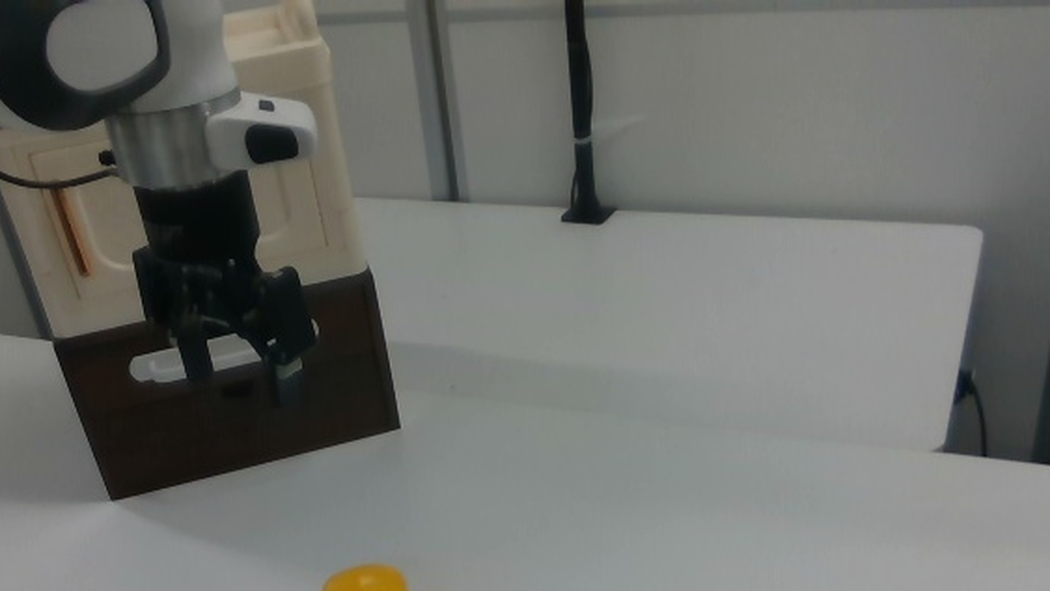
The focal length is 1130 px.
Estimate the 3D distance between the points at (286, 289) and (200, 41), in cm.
16.2
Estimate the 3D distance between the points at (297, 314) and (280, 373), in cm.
4.9
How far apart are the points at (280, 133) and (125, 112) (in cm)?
9.5
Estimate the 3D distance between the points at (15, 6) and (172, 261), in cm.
19.8
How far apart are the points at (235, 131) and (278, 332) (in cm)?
13.3
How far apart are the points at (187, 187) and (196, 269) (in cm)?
7.0
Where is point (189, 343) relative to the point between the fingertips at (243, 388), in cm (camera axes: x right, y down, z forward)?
-4.1, -3.4, 0.5
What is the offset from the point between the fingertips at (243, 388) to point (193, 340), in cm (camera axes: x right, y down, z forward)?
-3.9, -3.7, 0.7
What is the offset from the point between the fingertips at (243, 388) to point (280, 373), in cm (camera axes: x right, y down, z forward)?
3.5, -0.8, -4.9
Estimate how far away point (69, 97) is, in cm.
61.5
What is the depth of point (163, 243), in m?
0.746
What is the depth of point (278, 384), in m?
0.798
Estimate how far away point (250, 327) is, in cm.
77.5
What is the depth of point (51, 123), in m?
0.625
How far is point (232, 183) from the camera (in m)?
0.745
